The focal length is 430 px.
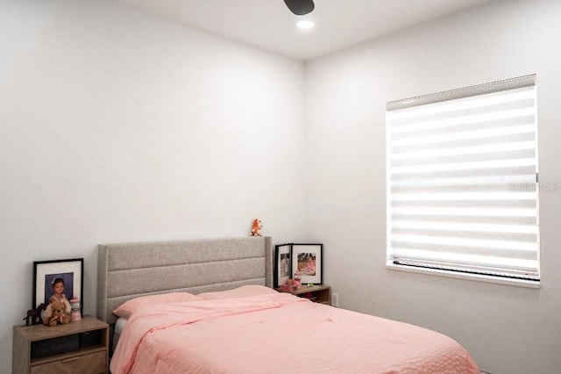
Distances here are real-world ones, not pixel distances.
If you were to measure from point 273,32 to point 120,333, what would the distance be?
2.81 m

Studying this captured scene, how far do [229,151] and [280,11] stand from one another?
1.31m

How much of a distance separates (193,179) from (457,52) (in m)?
2.44

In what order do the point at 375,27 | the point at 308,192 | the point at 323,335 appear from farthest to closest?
the point at 308,192, the point at 375,27, the point at 323,335

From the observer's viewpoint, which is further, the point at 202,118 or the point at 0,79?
the point at 202,118

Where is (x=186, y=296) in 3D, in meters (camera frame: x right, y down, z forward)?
(-0.73, 0.84, 3.28)

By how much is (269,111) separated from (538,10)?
2416 millimetres

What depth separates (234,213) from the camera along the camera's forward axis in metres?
4.02

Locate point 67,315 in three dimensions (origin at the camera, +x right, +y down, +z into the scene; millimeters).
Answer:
(-1410, 848, 2816)

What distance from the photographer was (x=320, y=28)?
3822mm

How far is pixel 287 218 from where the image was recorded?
450cm

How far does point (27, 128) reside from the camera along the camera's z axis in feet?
9.43

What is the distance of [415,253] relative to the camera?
12.2 ft

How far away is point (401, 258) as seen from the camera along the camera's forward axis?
3.81m

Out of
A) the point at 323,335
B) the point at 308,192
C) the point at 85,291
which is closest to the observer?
the point at 323,335

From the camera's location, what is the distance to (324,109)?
449 cm

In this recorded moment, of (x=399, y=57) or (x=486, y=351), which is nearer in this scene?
(x=486, y=351)

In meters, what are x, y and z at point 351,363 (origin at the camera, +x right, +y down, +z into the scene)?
(0.35, 0.87, 2.11)

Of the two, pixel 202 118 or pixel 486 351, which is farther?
pixel 202 118

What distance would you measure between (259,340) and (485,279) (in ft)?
6.03

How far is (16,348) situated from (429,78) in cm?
364

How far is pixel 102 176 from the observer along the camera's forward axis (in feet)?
10.5

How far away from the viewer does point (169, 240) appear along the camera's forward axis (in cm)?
354
